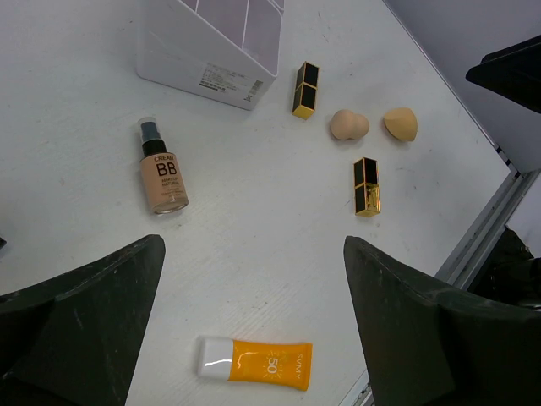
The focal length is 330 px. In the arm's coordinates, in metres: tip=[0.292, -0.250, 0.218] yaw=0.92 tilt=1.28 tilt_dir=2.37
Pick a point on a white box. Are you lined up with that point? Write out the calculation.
White box: at (209, 48)
Going straight down, the gripper lands at: (178, 292)
Error right in the image ≈ -0.008 m (as if seen from straight overhead; perspective puts the point's pixel right of the landing spot)
Error up in the image ≈ 0.217 m
Image right, in the arm's axes = (cos(yaw), sin(yaw)) = (cos(0.92), sin(0.92)) = (0.606, 0.796)
Image up, in the arm's axes = (-sin(yaw), cos(yaw)) = (-0.796, 0.606)
Move = error right · image right + error up · image up = -0.008 · (0.606, 0.796) + 0.217 · (-0.796, 0.606) = (-0.178, 0.125) m
New position = tip + move = (0.292, -0.250) + (-0.178, 0.125) = (0.114, -0.125) m
Length of the move = √((-0.178)² + 0.125²) = 0.218 m
Lined up (within 0.02 m)? 0.218 ≥ 0.02, so no
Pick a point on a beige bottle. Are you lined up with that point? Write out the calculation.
Beige bottle: at (161, 171)
Going straight down, the gripper lands at: (178, 292)
Error right in the image ≈ -0.034 m
Error up in the image ≈ 0.105 m
Image right, in the arm's axes = (cos(yaw), sin(yaw)) = (cos(0.92), sin(0.92)) = (0.606, 0.796)
Image up, in the arm's axes = (-sin(yaw), cos(yaw)) = (-0.796, 0.606)
Move = error right · image right + error up · image up = -0.034 · (0.606, 0.796) + 0.105 · (-0.796, 0.606) = (-0.104, 0.037) m
New position = tip + move = (0.292, -0.250) + (-0.104, 0.037) = (0.188, -0.213) m
Length of the move = √((-0.104)² + 0.037²) = 0.110 m
Lined up (within 0.02 m)? 0.110 ≥ 0.02, so no
